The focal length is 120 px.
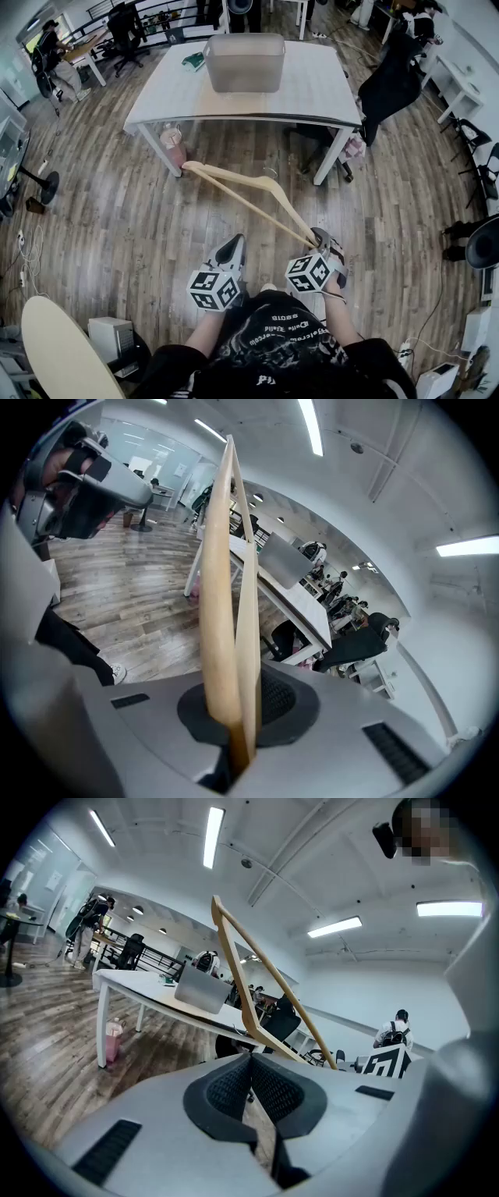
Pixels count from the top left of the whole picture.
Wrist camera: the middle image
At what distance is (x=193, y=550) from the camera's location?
90.73 inches

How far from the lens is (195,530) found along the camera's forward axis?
3102 mm

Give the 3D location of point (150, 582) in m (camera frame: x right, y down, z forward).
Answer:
(-1.237, -0.229, 1.175)

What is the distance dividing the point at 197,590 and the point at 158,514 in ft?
11.876

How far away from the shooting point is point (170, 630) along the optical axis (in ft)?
3.232

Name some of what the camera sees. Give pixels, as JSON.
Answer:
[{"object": "hanger", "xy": [223, 594]}, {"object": "container", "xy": [128, 519]}]

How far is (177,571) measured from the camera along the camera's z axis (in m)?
1.586

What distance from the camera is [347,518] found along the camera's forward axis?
2.166 meters

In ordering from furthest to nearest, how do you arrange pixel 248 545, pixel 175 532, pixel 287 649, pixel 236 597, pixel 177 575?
pixel 175 532, pixel 236 597, pixel 177 575, pixel 287 649, pixel 248 545

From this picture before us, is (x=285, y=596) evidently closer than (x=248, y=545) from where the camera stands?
No

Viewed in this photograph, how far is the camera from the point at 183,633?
1.043 metres

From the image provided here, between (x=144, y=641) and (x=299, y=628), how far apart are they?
123.7 centimetres

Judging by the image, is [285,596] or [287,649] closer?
[285,596]

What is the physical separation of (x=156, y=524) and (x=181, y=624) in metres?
2.915

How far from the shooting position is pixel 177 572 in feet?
5.213

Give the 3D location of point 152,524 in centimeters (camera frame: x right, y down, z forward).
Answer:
(-240.0, -186.0, 206.3)

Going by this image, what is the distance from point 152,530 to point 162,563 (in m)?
1.351

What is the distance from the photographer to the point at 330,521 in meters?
2.448
